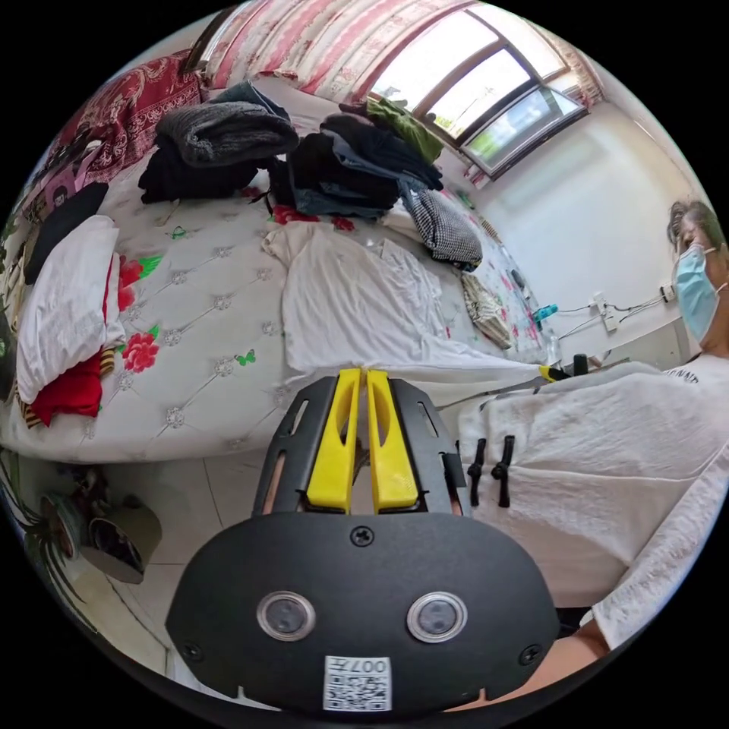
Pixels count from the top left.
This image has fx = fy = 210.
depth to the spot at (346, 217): 64.1 cm
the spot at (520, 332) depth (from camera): 116.0 cm
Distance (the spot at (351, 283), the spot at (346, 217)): 33.3 cm
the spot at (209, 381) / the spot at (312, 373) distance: 19.5 cm
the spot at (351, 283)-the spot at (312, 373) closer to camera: the spot at (312, 373)
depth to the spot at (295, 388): 38.5 cm
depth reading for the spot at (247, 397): 33.7 cm
